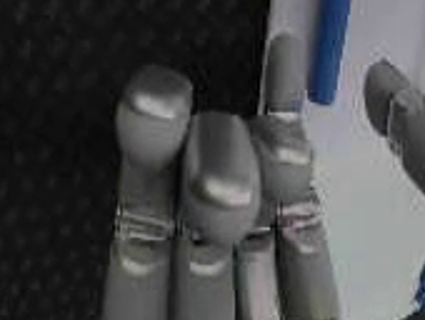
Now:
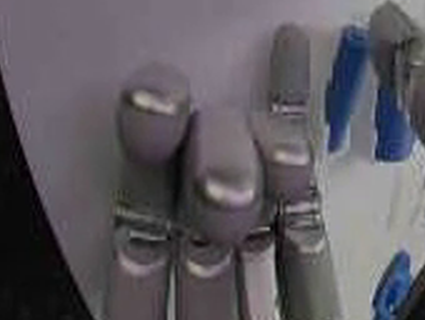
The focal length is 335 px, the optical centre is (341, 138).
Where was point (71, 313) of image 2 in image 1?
[245, 95]
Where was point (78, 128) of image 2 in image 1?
out of view
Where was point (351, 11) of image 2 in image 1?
out of view
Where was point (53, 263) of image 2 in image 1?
[256, 44]
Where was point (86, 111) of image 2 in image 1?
out of view
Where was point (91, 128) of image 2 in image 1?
out of view
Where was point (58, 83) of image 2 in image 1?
out of view
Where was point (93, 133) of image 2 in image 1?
out of view
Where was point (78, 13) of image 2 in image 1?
out of view
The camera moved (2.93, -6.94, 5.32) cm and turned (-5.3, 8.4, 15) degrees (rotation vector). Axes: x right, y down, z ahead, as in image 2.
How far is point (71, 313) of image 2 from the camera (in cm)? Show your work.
Match in image 1: (245, 95)
Lens distortion: too large to triangulate
Depth by eye ≈ 9.6 cm
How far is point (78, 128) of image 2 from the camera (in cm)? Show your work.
Match in image 1: out of view, so can't triangulate
Depth by eye ≈ 8.2 cm
